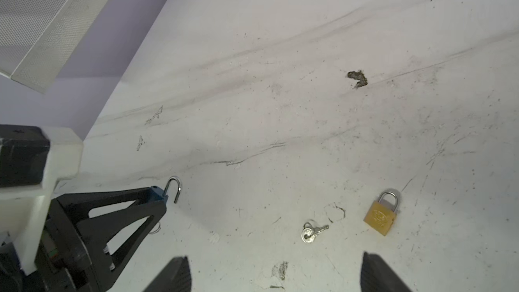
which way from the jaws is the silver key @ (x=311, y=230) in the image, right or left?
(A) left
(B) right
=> (B) right
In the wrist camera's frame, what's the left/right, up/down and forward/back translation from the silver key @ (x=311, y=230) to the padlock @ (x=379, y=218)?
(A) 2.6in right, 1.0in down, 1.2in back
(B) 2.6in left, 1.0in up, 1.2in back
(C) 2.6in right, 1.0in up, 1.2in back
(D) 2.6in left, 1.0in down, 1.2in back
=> (C) 2.6in right, 1.0in up, 1.2in back
